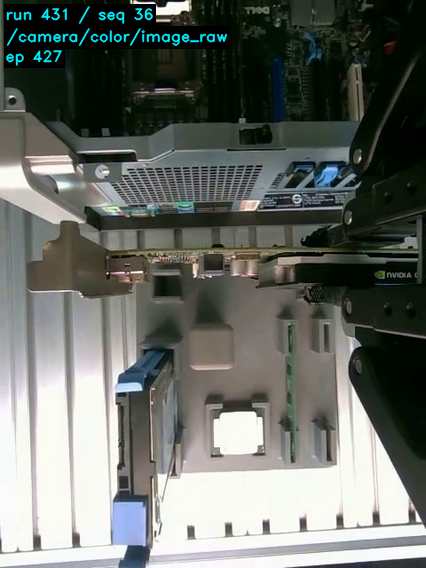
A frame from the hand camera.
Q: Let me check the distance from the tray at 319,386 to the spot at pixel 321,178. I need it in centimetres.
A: about 22.3 cm
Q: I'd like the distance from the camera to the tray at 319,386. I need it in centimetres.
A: about 37.1 cm
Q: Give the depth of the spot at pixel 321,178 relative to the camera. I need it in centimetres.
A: about 25.1 cm
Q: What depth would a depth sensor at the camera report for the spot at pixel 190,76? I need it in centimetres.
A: about 36.0 cm
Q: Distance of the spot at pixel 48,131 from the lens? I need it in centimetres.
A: about 20.8 cm
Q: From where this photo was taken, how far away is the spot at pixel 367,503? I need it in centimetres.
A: about 37.7 cm
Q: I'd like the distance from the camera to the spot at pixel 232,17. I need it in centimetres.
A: about 36.3 cm
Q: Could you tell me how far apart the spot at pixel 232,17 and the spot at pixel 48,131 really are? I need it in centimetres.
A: about 27.1 cm
